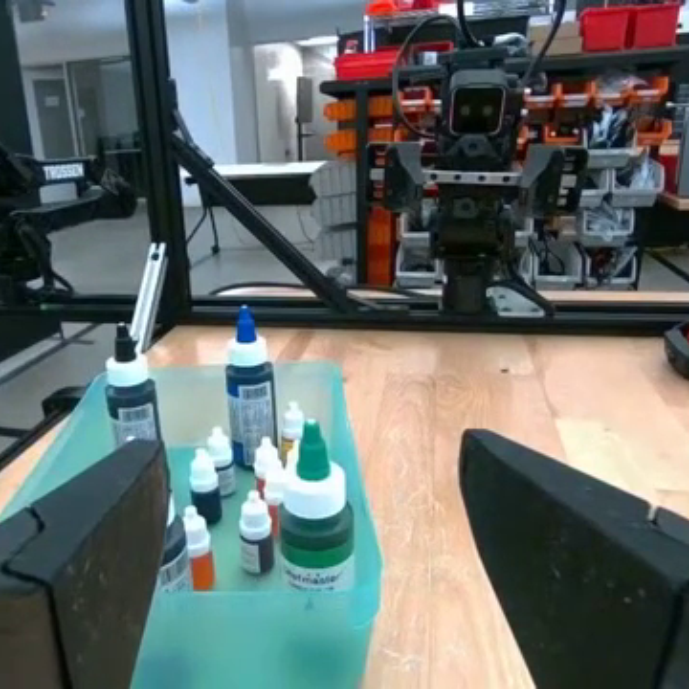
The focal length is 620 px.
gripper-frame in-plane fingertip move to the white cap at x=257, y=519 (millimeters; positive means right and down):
-11, 161
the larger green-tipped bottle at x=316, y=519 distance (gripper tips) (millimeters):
161
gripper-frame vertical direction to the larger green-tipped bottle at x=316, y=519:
down
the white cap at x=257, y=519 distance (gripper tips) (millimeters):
257
